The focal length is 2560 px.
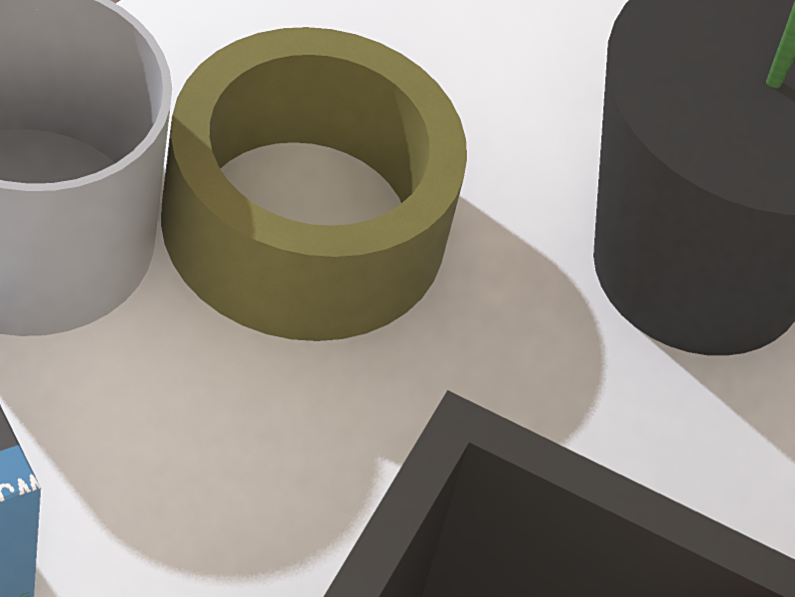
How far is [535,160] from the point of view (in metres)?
0.945

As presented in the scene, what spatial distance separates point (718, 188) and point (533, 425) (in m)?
0.113

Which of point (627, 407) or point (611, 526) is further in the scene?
point (627, 407)

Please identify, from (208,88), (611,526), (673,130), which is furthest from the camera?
(208,88)

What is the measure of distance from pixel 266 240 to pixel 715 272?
150mm

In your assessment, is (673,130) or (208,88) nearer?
(673,130)

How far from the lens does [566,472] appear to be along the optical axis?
71.8cm

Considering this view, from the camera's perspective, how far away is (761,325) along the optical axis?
2.908 ft

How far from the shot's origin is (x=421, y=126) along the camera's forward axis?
0.888m

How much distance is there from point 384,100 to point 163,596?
20.0 centimetres

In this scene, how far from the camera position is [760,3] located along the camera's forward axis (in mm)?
867

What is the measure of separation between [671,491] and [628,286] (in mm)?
74

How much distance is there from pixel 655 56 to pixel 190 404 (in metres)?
0.194

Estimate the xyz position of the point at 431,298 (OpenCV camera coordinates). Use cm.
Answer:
(1.2, 0.0, 90.0)

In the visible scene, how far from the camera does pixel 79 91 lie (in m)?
0.893

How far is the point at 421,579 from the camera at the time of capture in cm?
76.6

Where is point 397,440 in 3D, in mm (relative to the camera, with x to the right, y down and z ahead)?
(0, 48, 862)

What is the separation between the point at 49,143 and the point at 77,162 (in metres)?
0.013

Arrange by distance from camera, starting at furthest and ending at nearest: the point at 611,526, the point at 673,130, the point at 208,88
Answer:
the point at 208,88 > the point at 673,130 > the point at 611,526

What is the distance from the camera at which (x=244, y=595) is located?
818mm

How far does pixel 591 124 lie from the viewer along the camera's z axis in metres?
0.960

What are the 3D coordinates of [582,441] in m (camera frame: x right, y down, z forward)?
(0.063, 0.049, 0.873)
